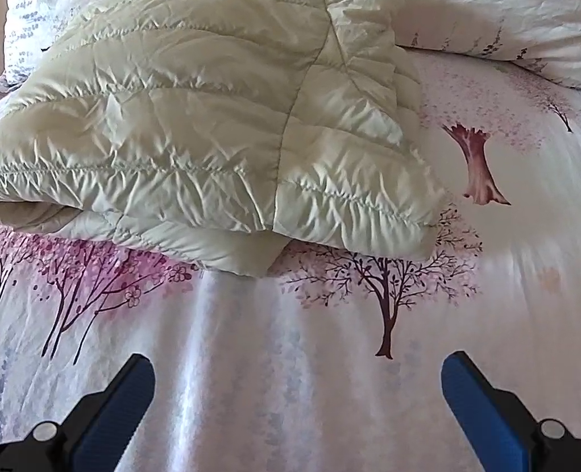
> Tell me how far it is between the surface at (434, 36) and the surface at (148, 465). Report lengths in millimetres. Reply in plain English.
The surface at (434, 36) and the surface at (148, 465) sit about 515 millimetres from each other.
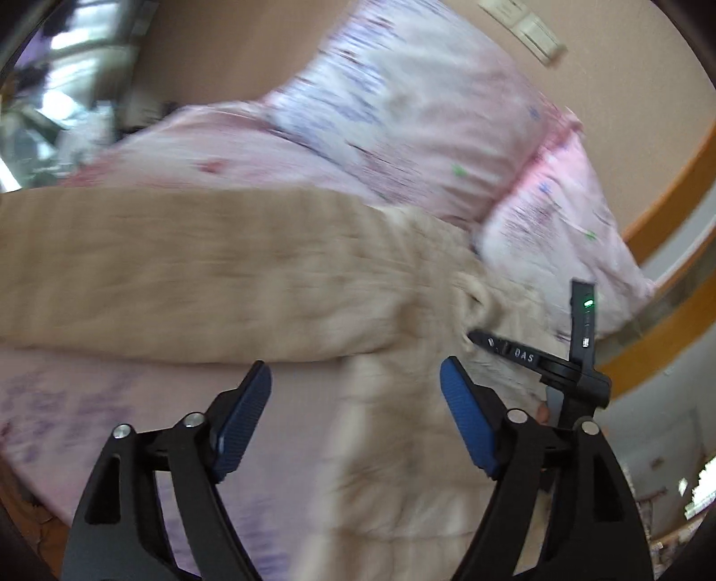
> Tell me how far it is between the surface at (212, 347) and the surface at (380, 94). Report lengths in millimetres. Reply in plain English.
The surface at (212, 347) and the surface at (380, 94) sit about 415 millimetres from each other.
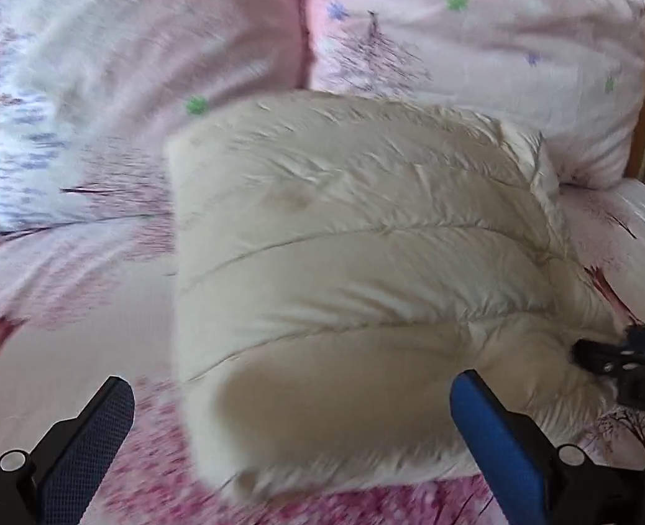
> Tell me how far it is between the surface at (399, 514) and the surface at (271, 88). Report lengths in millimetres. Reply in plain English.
The surface at (399, 514) and the surface at (271, 88) sit about 421 millimetres from each other.
